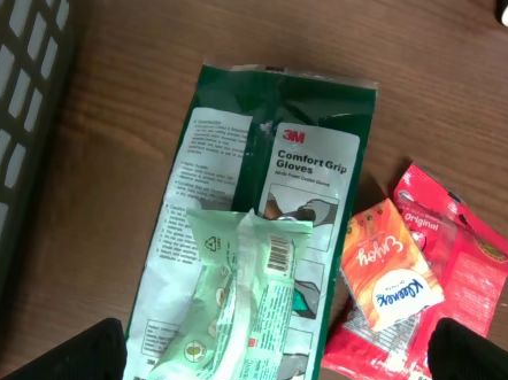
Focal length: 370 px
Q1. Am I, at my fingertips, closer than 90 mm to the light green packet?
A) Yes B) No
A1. B)

